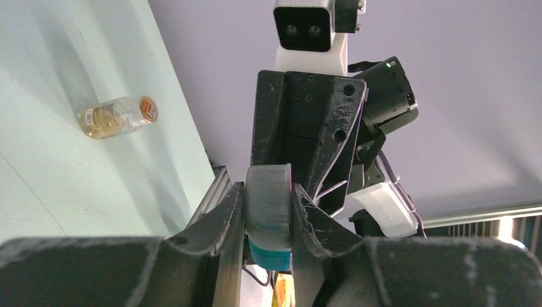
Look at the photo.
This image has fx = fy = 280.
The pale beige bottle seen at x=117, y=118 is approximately 2 inches in width.
